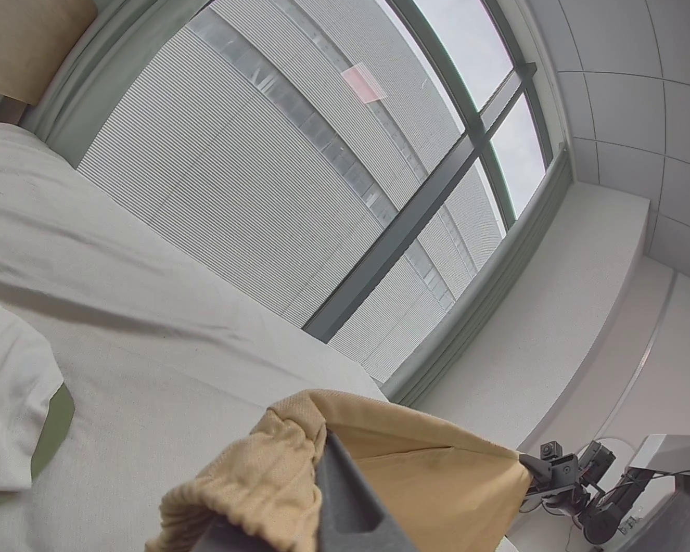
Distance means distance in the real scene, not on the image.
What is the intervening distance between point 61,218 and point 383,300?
1.459 m

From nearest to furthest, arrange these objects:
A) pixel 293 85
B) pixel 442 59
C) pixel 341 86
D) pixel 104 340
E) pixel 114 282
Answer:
pixel 104 340 < pixel 114 282 < pixel 293 85 < pixel 341 86 < pixel 442 59

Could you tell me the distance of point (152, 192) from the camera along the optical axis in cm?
84.6

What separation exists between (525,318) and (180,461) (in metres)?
2.245

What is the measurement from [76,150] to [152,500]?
1050mm

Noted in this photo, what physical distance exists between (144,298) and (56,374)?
287 millimetres

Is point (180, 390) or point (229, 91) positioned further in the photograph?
point (229, 91)

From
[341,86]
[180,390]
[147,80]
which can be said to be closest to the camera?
[180,390]

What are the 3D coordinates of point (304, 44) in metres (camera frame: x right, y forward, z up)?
(-0.136, 0.962, 1.021)

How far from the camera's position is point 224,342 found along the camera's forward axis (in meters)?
0.529

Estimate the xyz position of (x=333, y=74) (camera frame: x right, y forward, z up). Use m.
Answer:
(-0.020, 1.080, 0.927)

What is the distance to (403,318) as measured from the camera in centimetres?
168.3

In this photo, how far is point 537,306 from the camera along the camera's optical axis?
1.843 m

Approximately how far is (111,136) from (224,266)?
0.704 m

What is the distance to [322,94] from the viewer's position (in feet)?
3.567

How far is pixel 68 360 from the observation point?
0.190 meters

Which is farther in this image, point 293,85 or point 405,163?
point 405,163

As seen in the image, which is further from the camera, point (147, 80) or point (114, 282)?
point (147, 80)

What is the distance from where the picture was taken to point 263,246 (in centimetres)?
117.9

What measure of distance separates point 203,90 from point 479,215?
178.2 centimetres

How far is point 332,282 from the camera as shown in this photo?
1.467 metres

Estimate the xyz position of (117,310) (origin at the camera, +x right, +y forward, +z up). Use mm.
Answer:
(-341, 314, -51)

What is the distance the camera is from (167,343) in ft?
1.210
